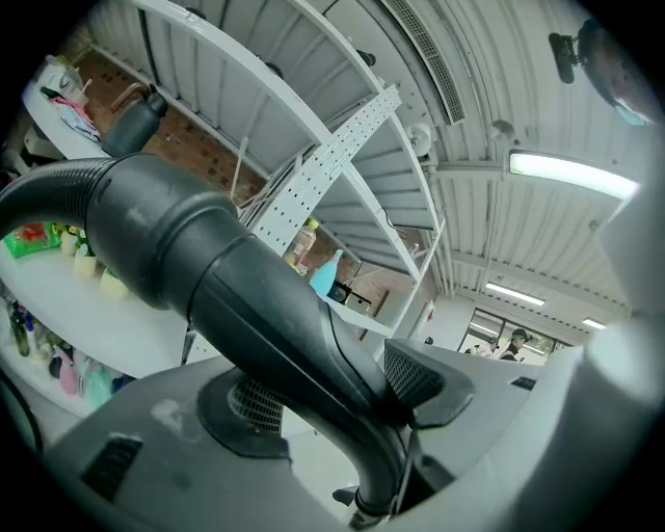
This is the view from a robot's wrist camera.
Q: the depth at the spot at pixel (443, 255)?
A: 2.68 meters.
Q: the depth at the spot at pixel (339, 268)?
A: 1.48 meters.
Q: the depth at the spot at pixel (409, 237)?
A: 2.20 meters.
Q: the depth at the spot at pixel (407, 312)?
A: 1.78 meters.
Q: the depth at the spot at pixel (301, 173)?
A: 0.37 meters.
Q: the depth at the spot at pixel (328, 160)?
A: 0.41 meters.
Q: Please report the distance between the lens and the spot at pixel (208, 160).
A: 0.63 meters.
